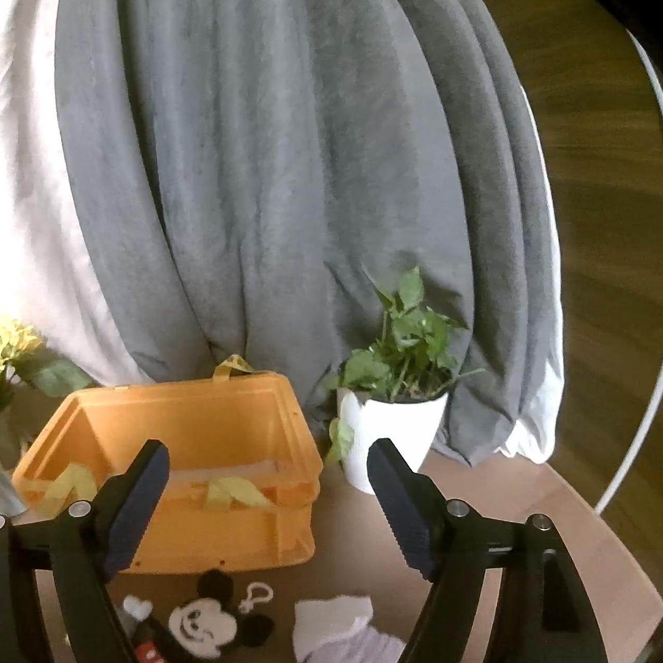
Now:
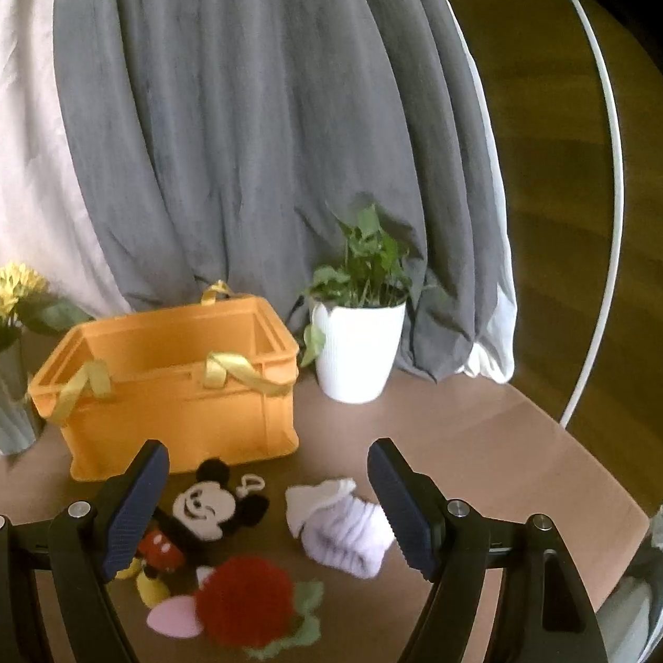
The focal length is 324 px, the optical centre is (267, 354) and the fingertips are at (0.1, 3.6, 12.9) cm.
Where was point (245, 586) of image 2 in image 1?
out of view
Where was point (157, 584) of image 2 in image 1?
out of view
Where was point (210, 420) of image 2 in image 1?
[214, 531]
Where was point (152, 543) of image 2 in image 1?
[145, 656]
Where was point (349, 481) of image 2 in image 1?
[366, 609]
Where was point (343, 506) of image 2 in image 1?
[355, 640]
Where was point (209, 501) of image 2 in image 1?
[207, 624]
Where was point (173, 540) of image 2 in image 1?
[167, 657]
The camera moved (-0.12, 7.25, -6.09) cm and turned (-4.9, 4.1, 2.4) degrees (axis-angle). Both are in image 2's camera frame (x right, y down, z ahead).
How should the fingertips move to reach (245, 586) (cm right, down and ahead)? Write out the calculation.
Match in image 1: out of view, so can't triangulate
Depth ≈ 18.5 cm
Right of the camera ≈ -1.6 cm
Down from the camera ≈ 16.3 cm
From the fingertips = (right, down, depth) − fingertips = (-1.6, 16.3, 18.5) − (0.1, 3.6, 12.9) = (-1.7, 12.7, 5.6) cm
If I closed now, would that point be between the fingertips? no
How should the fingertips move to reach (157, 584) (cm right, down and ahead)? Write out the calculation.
Match in image 1: out of view, so can't triangulate
Depth ≈ 21.3 cm
Right of the camera ≈ -9.4 cm
Down from the camera ≈ 19.6 cm
From the fingertips = (right, down, depth) − fingertips = (-9.4, 19.6, 21.3) − (0.1, 3.6, 12.9) = (-9.5, 16.0, 8.4) cm
If I closed now, would that point be between the fingertips? no
